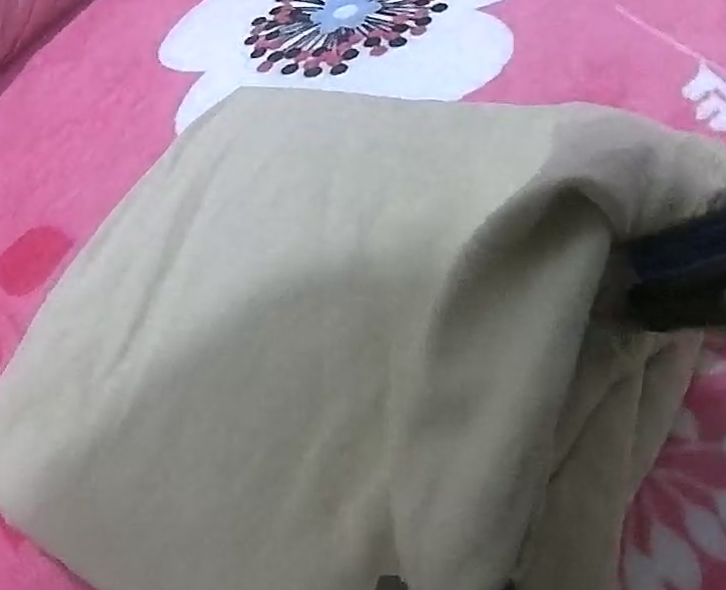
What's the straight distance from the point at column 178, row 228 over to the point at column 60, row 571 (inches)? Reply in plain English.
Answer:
Looks like 5.0 inches.
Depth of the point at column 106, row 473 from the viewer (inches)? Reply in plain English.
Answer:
Maybe 8.4 inches.
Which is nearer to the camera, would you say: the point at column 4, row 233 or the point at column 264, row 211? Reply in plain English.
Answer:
Looks like the point at column 264, row 211.
